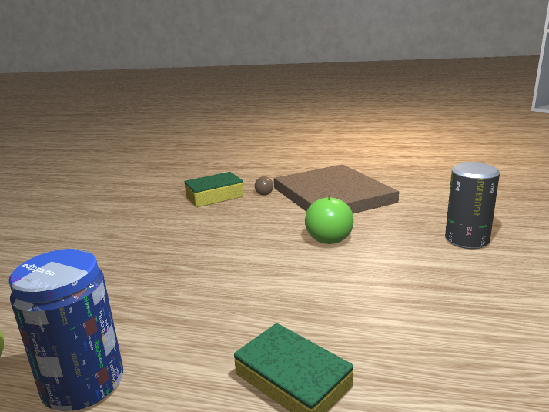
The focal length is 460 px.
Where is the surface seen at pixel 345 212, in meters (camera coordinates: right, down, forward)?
(0.111, 0.011, 0.720)

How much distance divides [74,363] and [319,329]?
27.3 centimetres

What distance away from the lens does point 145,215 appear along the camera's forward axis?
35.31 inches

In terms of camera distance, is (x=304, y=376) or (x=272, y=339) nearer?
(x=304, y=376)

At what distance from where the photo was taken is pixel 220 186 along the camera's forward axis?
928mm

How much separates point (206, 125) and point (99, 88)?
4.624 ft

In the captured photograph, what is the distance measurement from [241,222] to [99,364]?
434 millimetres

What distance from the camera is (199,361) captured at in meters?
0.511

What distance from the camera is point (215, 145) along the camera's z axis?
136.0cm

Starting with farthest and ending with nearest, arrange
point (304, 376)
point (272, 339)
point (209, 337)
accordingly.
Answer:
point (209, 337) > point (272, 339) > point (304, 376)

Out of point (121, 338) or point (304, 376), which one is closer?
point (304, 376)

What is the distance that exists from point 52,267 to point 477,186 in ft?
1.862

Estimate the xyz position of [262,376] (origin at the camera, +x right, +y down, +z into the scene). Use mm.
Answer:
(-12, 168, 454)

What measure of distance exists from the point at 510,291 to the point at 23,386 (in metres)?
0.596

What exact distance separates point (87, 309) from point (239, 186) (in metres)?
0.554

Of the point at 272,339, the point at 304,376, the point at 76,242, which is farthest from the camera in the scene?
the point at 76,242

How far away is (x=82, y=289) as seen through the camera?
420 millimetres

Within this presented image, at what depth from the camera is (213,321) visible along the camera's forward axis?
576mm

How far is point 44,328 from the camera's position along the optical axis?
1.336ft

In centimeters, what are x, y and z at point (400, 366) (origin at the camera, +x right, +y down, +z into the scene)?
(13.4, 17.1, 49.2)

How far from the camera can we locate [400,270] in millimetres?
668

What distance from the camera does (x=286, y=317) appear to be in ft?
1.894

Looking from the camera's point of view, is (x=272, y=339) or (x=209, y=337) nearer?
(x=272, y=339)
